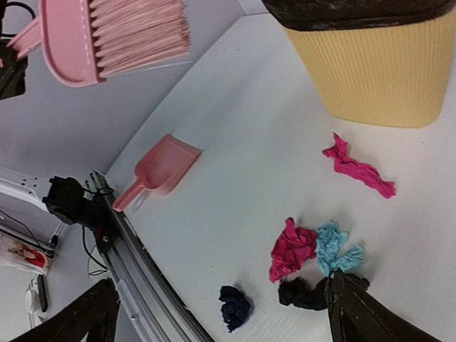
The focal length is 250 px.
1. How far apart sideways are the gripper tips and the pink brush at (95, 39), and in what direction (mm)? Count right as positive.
-73
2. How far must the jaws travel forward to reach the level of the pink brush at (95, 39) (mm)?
79
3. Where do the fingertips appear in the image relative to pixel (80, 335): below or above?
above
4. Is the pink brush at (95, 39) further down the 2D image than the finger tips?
no
